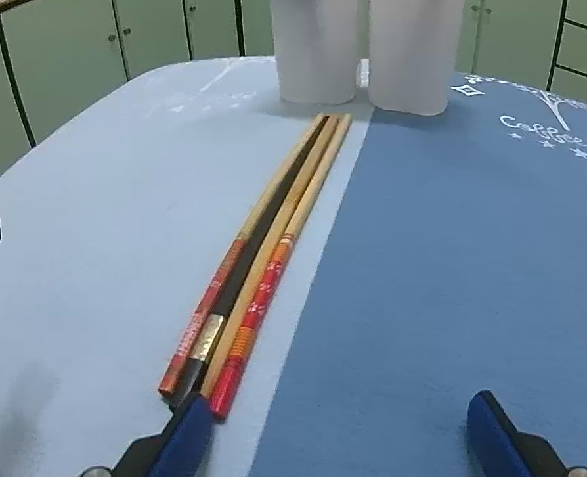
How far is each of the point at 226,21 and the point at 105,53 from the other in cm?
84.3

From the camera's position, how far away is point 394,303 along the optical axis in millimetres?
151

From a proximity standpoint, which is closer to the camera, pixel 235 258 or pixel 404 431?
pixel 404 431

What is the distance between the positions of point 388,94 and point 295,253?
18.7cm

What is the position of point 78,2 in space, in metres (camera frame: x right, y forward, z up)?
(-0.830, 1.175, 0.915)

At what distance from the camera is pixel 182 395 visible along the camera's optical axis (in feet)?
0.396

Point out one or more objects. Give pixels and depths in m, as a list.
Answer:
- darker blue mat (503, 273): 0.159 m

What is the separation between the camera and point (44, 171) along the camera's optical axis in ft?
0.941

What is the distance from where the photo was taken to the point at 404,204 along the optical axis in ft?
0.662

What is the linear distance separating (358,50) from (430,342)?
0.244m

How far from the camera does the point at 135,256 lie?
186 mm

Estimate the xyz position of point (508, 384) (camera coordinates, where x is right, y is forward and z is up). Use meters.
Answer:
(0.073, 0.117, -0.049)

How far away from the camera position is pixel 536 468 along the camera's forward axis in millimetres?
65

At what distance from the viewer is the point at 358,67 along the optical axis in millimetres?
307

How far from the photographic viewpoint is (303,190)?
0.211 metres

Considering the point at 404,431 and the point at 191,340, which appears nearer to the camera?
the point at 404,431

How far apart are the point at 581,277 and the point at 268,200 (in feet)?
0.522

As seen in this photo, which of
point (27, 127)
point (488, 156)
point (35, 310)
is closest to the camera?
point (35, 310)
